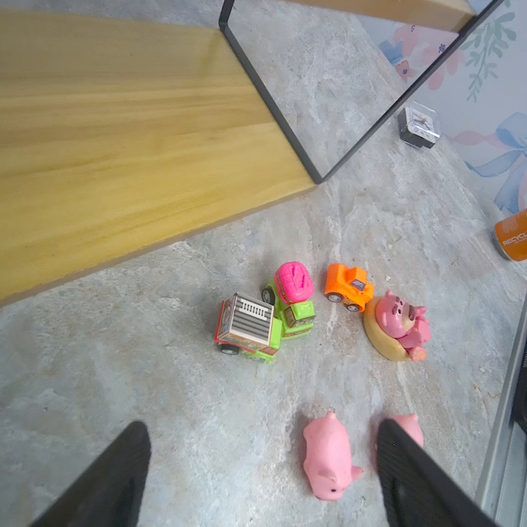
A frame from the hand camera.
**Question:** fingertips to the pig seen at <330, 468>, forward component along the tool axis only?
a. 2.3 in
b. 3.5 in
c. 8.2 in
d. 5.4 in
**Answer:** a.

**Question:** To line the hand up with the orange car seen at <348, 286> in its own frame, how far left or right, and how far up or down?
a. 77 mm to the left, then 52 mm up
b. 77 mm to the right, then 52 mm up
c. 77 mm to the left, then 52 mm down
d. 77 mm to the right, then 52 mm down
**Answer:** d.

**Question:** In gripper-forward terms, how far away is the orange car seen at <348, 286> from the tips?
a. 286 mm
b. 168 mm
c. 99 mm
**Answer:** b.

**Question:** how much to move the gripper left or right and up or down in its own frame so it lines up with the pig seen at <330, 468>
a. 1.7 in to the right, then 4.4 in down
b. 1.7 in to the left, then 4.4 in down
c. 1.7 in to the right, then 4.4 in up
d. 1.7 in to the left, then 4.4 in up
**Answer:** a.

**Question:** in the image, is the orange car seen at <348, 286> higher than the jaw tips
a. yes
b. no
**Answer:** a.

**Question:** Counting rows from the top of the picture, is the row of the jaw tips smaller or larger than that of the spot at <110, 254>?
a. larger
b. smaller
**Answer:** a.

